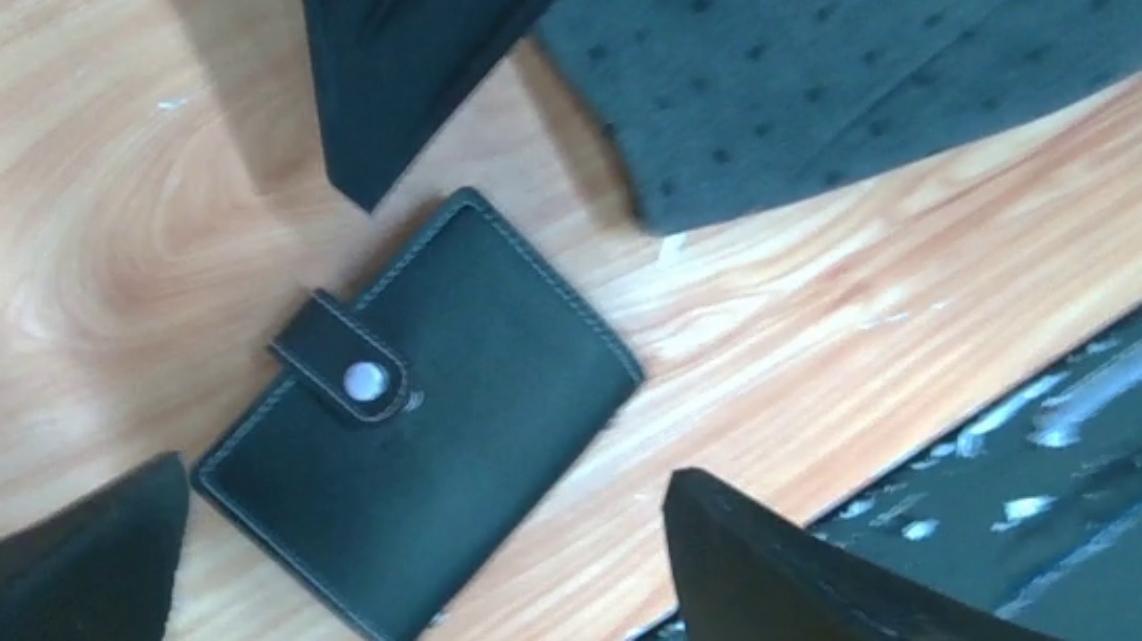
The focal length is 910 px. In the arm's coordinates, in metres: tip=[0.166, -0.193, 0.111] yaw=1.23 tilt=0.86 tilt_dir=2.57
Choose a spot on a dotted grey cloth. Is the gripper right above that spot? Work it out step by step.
Dotted grey cloth: pixel (837, 13)
Going straight down, the gripper lands at: (356, 428)
Error right in the picture ≈ 0.137 m
Error up in the picture ≈ 0.116 m
Picture right, in the arm's axes = (cos(yaw), sin(yaw)) = (cos(1.23), sin(1.23)) = (0.334, 0.942)
Picture up, in the arm's axes = (-sin(yaw), cos(yaw)) = (-0.942, 0.334)
Move = error right × picture right + error up × picture up = 0.137 × (0.334, 0.942) + 0.116 × (-0.942, 0.334) = (-0.064, 0.168) m
Target = tip + move = (0.166, -0.193) + (-0.064, 0.168) = (0.102, -0.025) m
Distance to move = √((-0.064)² + 0.168²) = 0.180 m
Lined up (within 0.02 m)? 0.180 ≥ 0.02, so no
